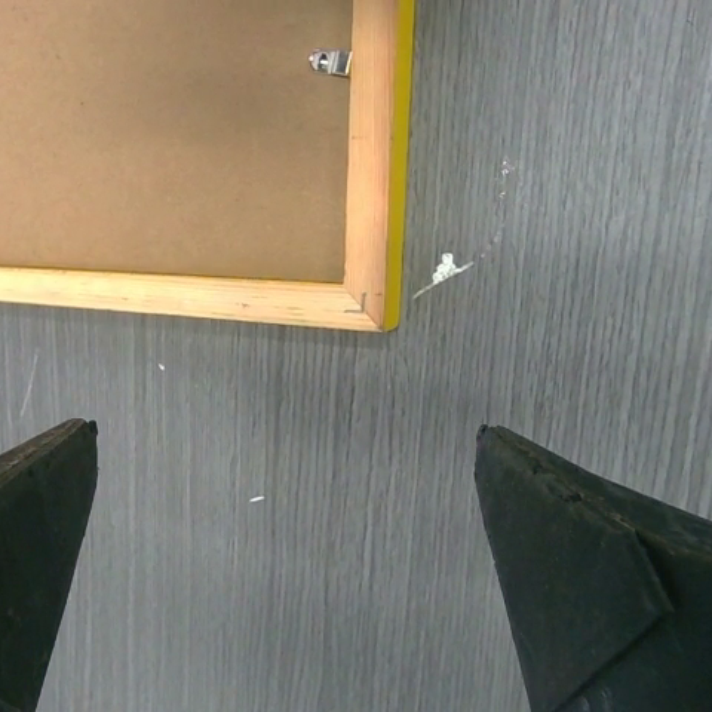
the brown backing board at (110, 134) left/right from fingers: left 7.2 centimeters
the small metal clip at (330, 60) left/right from fingers: right 1.4 centimeters
gripper approach offset of the brown backing board at (110, 134): 15.2 centimeters
